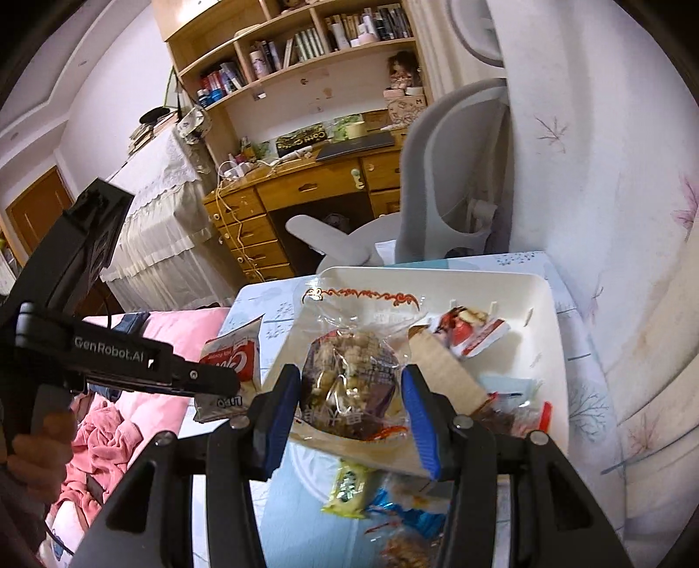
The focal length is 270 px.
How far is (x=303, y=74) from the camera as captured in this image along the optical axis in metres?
1.066

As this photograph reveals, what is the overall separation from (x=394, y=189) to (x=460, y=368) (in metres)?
0.911

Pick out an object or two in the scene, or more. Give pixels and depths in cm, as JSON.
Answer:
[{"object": "cookie packet", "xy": [236, 358], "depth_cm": 17.1}, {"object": "grey office chair", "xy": [450, 184], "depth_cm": 44.8}]

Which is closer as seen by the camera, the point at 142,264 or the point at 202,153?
the point at 202,153

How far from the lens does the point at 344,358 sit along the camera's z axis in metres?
0.116

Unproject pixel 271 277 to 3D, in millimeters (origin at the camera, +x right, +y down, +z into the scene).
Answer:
(-455, -131, 1482)

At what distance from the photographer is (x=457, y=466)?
6.3 cm

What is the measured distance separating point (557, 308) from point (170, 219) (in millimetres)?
1586

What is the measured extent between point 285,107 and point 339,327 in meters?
1.608

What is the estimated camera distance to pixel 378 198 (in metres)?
1.053

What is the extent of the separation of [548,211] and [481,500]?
0.478m

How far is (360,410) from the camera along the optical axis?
0.104m

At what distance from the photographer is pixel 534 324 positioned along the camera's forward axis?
304mm

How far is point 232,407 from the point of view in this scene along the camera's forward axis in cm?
15.5

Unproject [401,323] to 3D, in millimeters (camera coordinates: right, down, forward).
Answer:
(25, 12, 135)

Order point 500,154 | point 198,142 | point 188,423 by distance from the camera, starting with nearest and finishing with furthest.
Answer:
point 188,423 < point 500,154 < point 198,142

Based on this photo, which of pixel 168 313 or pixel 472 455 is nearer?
pixel 472 455

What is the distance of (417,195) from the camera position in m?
0.401
